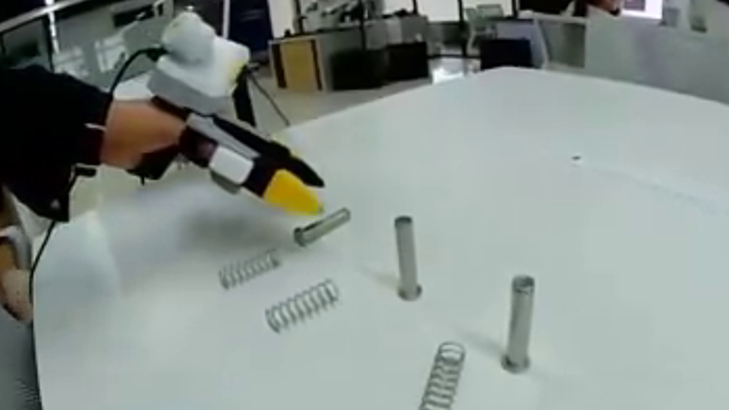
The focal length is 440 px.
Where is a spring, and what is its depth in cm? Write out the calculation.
Location: (320, 298)
Endpoints: (268, 323), (337, 288)
Size in the image = sqrt((337 - 268)^2 + (323 - 288)^2) = 77 px
True size: about 5.6 cm
Distance from the camera = focal length * true size / size in the image = 440 * 5.6 / 77 = 32.0 cm
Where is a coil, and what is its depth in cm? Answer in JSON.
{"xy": [237, 272], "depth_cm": 36.1}
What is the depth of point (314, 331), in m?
0.287
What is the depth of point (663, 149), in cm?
50.2
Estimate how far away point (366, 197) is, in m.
0.462
